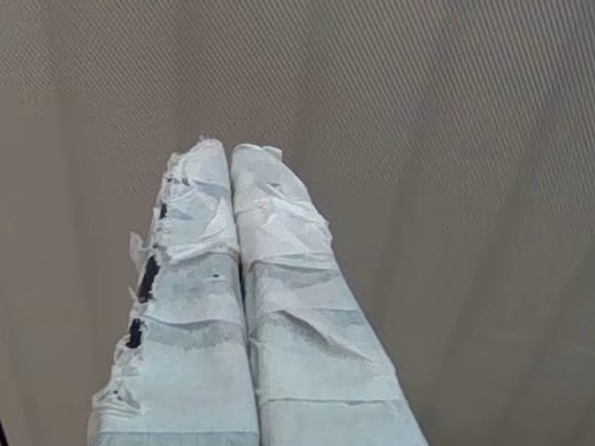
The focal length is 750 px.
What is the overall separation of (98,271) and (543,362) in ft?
0.727

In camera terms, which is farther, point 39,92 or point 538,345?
point 538,345

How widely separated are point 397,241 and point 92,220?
0.126 meters

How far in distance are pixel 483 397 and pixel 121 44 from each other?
26.7 cm

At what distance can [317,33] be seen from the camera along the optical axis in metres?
0.248

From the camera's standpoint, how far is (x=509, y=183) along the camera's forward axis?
30.5 cm

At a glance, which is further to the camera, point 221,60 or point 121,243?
point 121,243

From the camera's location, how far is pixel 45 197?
0.913ft

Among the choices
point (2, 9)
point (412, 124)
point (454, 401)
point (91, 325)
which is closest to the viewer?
point (2, 9)

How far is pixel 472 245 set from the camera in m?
0.327

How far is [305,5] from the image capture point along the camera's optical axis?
0.788ft

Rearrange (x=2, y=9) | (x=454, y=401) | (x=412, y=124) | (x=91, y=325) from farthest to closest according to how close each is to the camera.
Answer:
(x=454, y=401) → (x=91, y=325) → (x=412, y=124) → (x=2, y=9)

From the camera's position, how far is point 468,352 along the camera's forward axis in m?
0.374

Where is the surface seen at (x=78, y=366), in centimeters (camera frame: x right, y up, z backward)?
(-10.7, -7.1, -35.4)

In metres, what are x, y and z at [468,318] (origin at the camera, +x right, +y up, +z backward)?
(0.075, -0.044, -0.356)

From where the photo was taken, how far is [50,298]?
0.317 meters

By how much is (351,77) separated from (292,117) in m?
0.025

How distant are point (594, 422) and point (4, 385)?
31.8cm

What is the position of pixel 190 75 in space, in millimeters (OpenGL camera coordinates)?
(-37, 50, -251)

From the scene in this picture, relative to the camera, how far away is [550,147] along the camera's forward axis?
0.294 meters

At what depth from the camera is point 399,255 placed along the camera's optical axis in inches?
12.83

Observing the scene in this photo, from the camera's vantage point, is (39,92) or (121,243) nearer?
(39,92)
